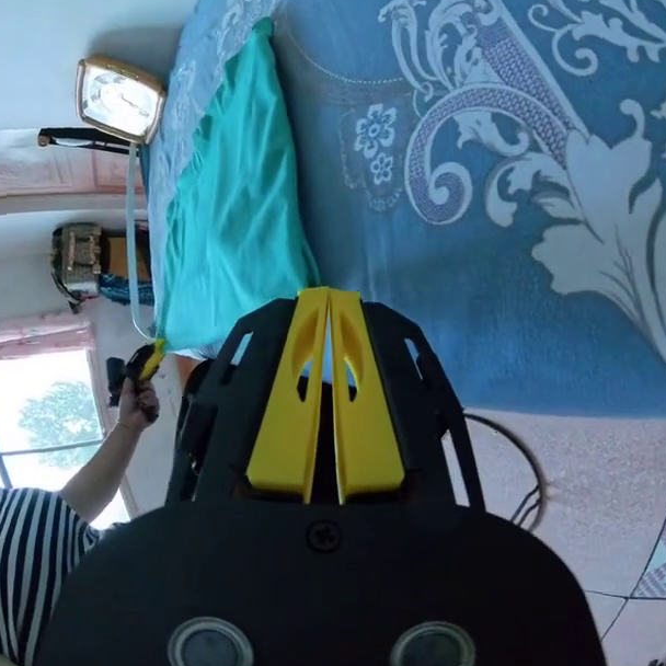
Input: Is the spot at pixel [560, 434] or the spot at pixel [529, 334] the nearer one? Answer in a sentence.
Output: It looks like the spot at pixel [529, 334] is nearer.
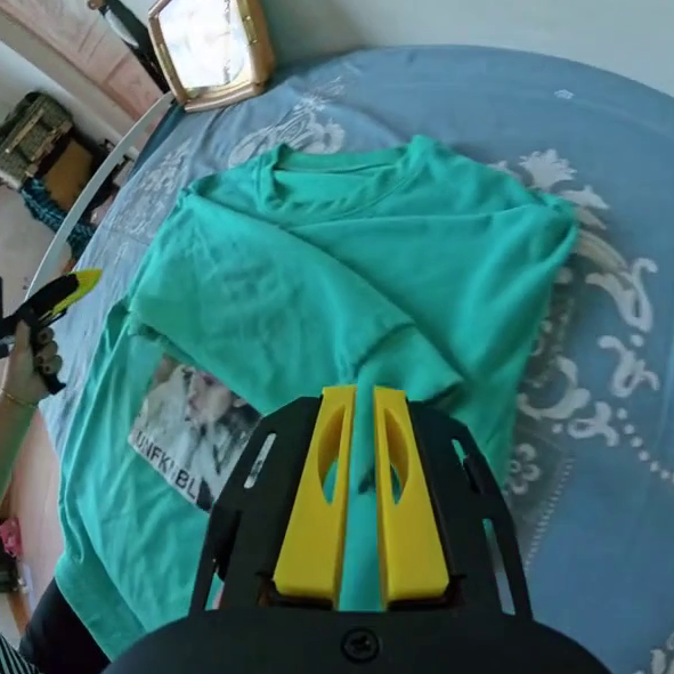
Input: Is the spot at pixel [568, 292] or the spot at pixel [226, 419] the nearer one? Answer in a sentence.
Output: It looks like the spot at pixel [568, 292] is nearer.
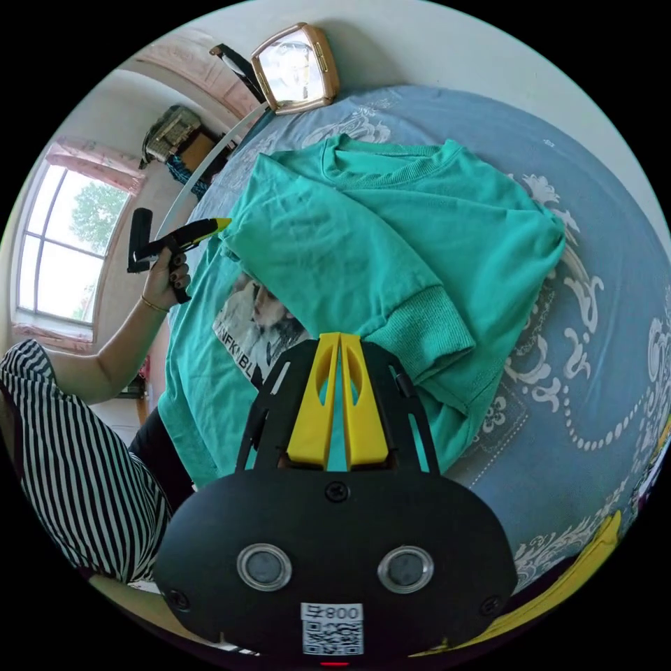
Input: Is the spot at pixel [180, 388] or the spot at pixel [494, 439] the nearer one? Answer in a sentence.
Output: It looks like the spot at pixel [494, 439] is nearer.
